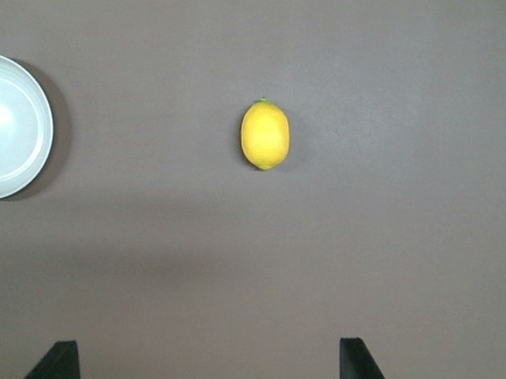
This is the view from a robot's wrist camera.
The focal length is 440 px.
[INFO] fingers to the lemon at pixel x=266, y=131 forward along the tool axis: 0.397 m.
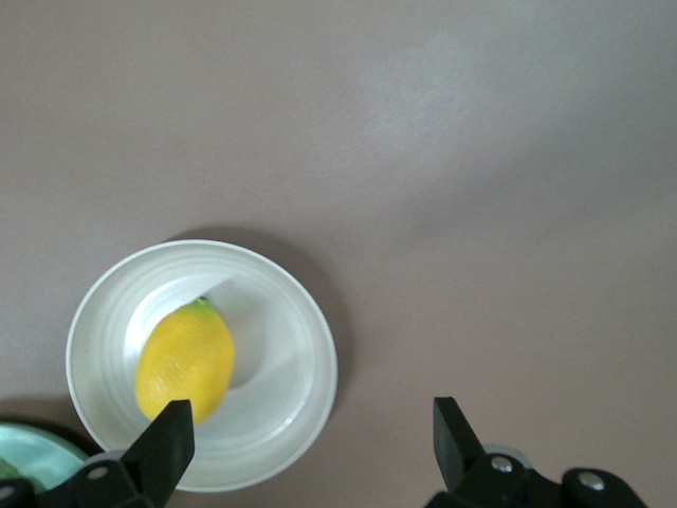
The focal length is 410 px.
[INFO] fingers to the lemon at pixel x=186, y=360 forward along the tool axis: 0.117 m.
